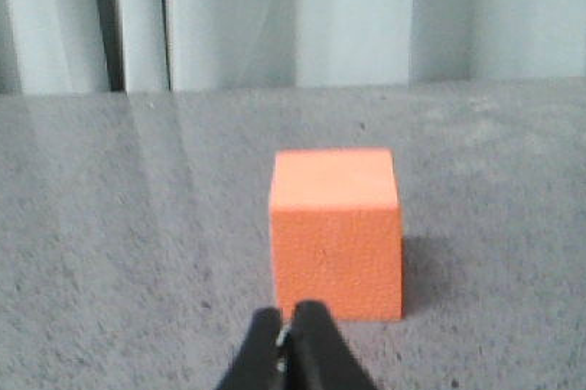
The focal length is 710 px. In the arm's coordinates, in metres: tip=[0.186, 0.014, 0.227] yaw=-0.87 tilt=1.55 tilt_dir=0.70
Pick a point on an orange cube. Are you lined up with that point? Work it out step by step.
Orange cube: pixel (335, 205)
Spot straight below the gripper: below the image
Offset right in the image ≈ 0.013 m
Offset up in the image ≈ 0.189 m
Image right, in the arm's axes = (cos(yaw), sin(yaw)) = (cos(-0.87), sin(-0.87)) = (0.645, -0.764)
Image up, in the arm's axes = (-sin(yaw), cos(yaw)) = (0.764, 0.645)
Move = offset right × image right + offset up × image up = 0.013 × (0.645, -0.764) + 0.189 × (0.764, 0.645) = (0.153, 0.112) m
New position = tip + move = (0.186, 0.014) + (0.153, 0.112) = (0.339, 0.126) m
Length of the move = √(0.153² + 0.112²) = 0.190 m
Lined up (within 0.02 m)? 0.190 ≥ 0.02, so no
